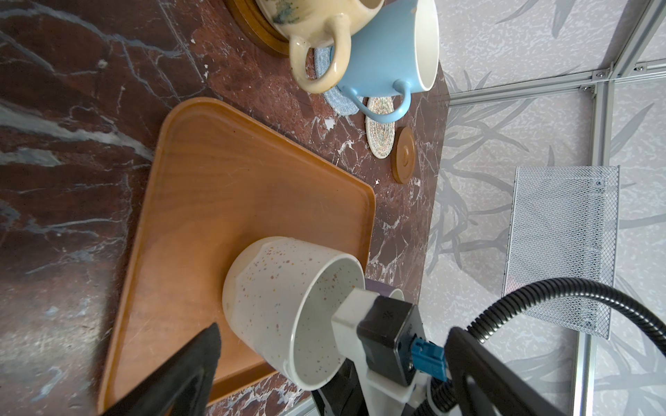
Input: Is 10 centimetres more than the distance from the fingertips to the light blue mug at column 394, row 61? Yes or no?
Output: no
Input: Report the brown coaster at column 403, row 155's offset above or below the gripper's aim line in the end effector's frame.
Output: down 4.0 centimetres
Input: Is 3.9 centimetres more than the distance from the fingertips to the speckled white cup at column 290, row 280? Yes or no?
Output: no
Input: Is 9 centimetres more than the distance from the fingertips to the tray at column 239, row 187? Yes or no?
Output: no
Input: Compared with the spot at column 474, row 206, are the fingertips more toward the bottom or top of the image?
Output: bottom
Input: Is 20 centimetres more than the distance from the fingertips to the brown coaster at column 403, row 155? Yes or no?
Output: no
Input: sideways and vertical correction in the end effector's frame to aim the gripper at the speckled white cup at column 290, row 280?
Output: left 2.7 centimetres, then down 2.5 centimetres
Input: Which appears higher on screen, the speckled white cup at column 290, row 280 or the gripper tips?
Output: the speckled white cup at column 290, row 280
